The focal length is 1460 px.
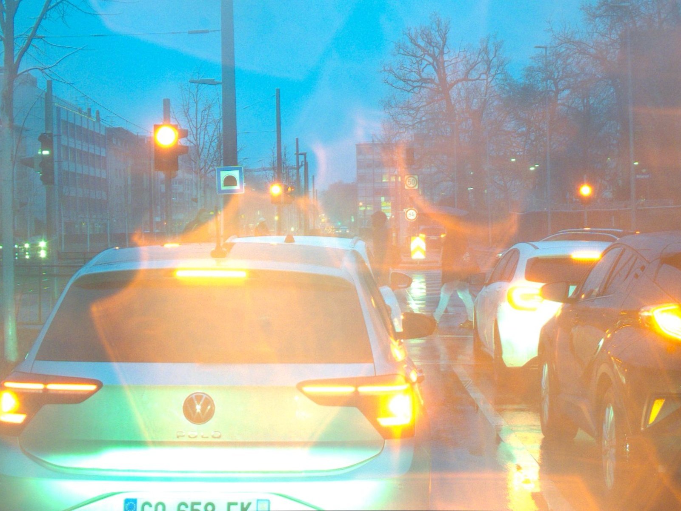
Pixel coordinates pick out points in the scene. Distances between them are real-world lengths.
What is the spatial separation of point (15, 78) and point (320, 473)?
1015 centimetres

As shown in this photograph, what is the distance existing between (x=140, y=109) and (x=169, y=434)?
2686 centimetres

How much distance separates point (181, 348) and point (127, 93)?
87.9 feet

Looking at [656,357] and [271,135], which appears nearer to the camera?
[656,357]

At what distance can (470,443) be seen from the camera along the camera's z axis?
16.9ft

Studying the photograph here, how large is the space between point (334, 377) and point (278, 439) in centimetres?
30

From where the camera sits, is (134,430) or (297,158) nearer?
(134,430)

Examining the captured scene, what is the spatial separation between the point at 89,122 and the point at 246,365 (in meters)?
26.8

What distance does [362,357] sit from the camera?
519 centimetres

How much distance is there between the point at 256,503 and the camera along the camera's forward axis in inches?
201

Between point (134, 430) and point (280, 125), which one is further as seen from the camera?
point (280, 125)

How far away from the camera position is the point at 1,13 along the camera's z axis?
1456cm

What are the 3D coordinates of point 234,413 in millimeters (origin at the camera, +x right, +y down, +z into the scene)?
(-374, 551, 5141)

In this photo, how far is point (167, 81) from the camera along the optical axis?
31.7 metres

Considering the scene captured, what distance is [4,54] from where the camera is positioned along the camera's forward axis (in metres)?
14.5

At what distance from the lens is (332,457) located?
5.18m

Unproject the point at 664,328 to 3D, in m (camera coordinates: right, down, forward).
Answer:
(1.65, 0.37, 7.43)

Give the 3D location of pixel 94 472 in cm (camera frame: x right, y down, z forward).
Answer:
(-88, 76, 520)

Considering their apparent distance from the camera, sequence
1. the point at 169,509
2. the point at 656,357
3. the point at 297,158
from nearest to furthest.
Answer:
the point at 169,509
the point at 656,357
the point at 297,158

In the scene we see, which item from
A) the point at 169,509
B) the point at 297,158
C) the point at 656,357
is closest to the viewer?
the point at 169,509

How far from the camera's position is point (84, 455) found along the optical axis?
5.20m

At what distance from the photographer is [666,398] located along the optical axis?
733 cm

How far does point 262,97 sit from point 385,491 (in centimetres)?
2700
